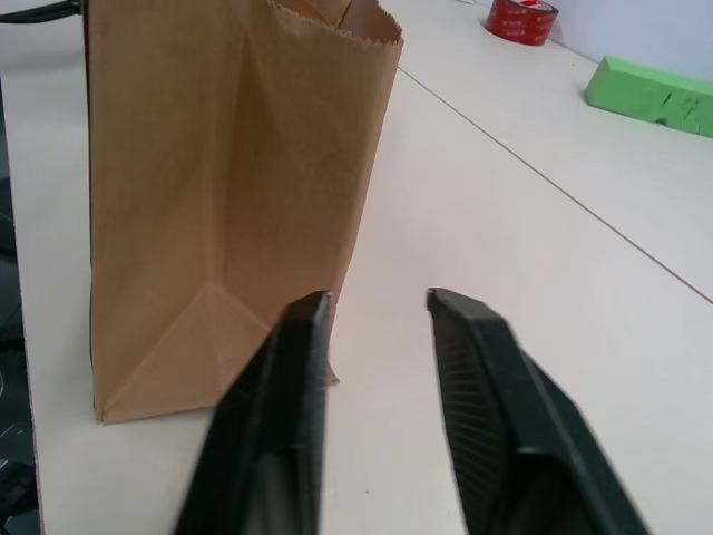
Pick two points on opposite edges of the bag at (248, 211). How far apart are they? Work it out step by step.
Physical size ≈ 7.6 cm
Opposite edges: (91, 211), (361, 211)
Apparent size = 361 − 91 = 270 px
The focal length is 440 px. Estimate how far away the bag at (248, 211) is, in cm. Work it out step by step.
Distance = focal length × physical size ÷ apparent size = 440 × 7.6 ÷ 270 = 12.4 cm
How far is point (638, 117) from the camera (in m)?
0.49
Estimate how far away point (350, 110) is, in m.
0.12
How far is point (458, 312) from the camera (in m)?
0.08
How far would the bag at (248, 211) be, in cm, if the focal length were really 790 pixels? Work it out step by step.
Distance = focal length × physical size ÷ apparent size = 790 × 7.6 ÷ 270 = 22.2 cm
